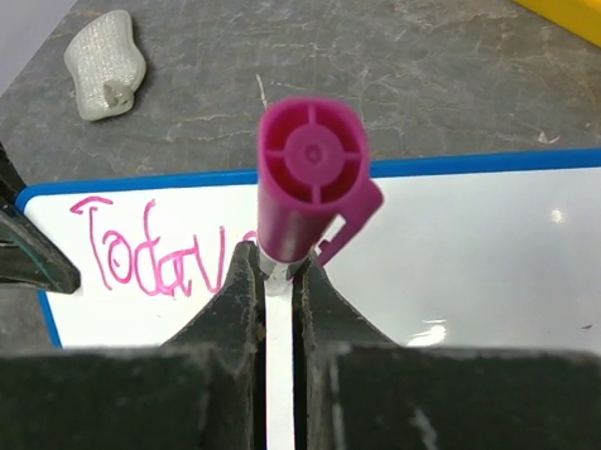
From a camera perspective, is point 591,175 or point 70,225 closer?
point 591,175

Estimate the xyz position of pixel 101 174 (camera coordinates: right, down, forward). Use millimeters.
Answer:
(-193, -49, 470)

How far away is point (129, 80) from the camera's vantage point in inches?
18.86

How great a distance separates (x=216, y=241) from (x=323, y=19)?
0.956 feet

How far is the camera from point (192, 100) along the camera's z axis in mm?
458

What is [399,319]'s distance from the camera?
0.195m

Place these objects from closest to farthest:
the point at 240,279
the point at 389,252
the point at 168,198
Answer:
the point at 240,279 → the point at 389,252 → the point at 168,198

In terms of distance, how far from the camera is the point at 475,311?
18.3 centimetres

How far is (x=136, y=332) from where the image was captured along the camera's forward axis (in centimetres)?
24.8

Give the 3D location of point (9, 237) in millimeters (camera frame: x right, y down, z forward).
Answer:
(-148, 6, 247)

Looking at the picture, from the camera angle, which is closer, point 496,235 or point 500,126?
point 496,235

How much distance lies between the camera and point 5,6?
61.8cm

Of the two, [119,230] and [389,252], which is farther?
[119,230]

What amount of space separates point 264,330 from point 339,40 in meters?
0.372

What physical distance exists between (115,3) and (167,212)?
0.470 metres

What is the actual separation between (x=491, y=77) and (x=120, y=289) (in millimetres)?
281

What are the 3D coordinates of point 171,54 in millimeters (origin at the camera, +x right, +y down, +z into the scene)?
(-134, -176, 495)

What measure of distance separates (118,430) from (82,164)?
19.91 inches

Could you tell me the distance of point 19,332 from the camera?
43.9 centimetres

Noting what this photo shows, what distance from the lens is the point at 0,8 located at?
2.014ft

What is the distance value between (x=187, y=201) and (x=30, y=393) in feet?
0.604

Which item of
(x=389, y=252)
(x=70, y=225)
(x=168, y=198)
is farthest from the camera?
(x=70, y=225)

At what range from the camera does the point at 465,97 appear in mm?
347
